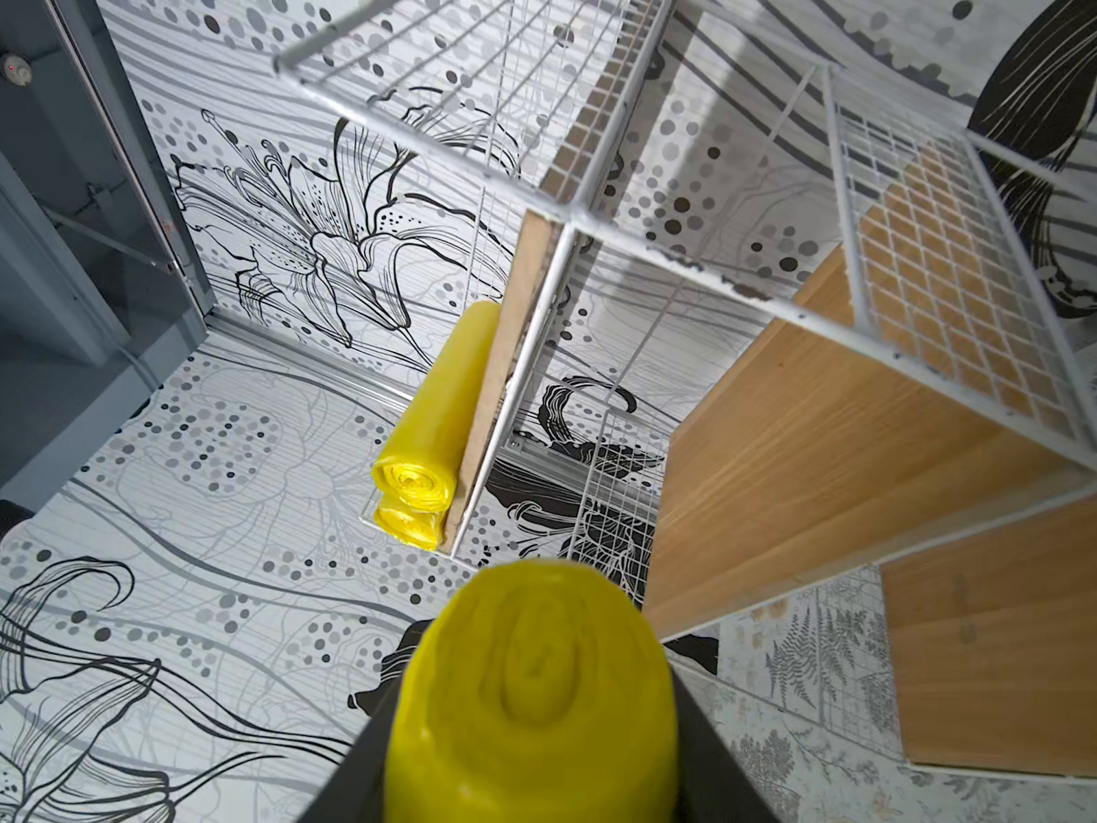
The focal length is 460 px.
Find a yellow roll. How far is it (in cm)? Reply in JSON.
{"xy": [536, 707], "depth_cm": 6.8}
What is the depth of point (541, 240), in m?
0.120
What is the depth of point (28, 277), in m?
1.878
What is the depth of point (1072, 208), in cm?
33.9
